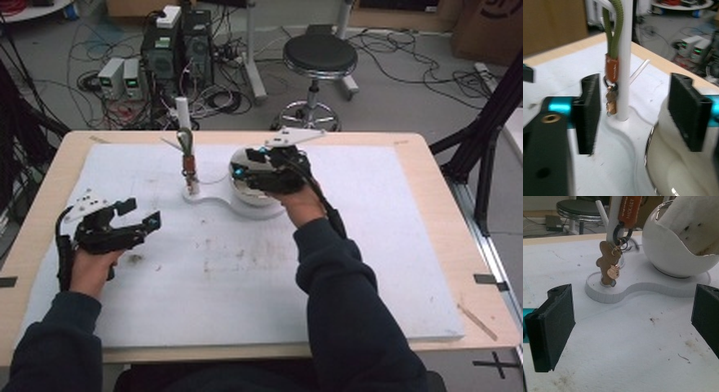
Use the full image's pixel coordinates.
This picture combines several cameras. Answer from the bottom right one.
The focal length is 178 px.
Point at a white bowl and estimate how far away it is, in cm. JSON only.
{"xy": [677, 248], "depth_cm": 24.9}
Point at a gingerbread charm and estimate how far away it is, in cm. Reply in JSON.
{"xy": [609, 260], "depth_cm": 22.1}
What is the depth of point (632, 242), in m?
0.431
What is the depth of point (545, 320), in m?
0.070
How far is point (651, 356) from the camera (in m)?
0.187
